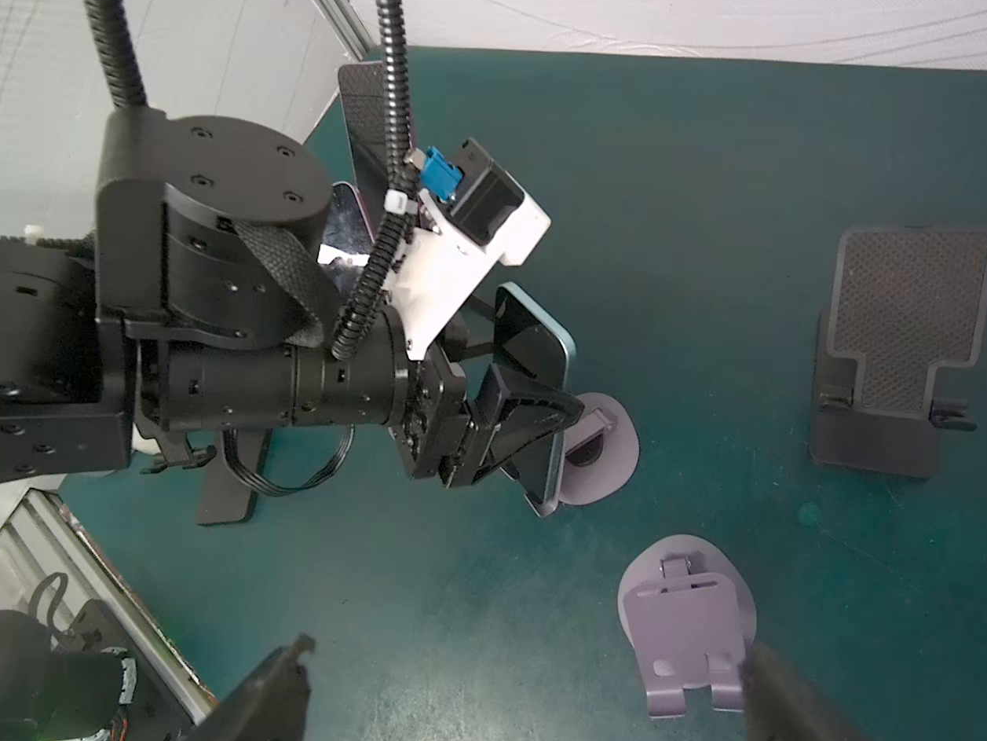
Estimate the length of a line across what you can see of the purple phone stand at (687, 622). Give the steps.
Real size ≈ 9.2 cm
Edges: (680, 534), (693, 688)
Size in the image = √((693 - 680)² + (688 - 534)²) = 155 px
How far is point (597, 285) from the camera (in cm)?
48.2
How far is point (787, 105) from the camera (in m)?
0.490
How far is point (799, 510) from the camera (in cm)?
34.9
